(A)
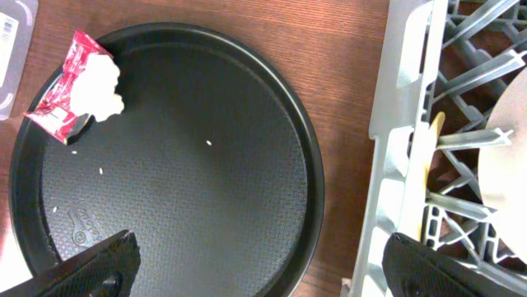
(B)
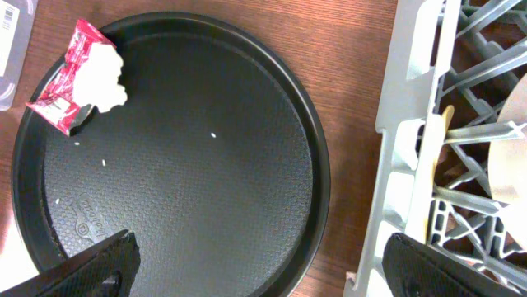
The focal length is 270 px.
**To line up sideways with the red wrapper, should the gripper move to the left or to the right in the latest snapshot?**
left

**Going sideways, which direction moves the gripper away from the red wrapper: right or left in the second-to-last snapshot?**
right

